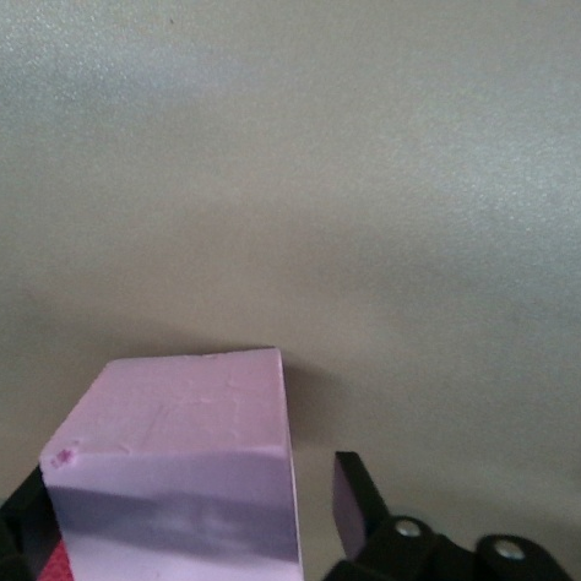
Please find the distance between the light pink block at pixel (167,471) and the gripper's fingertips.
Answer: Estimated at 5.1 centimeters.
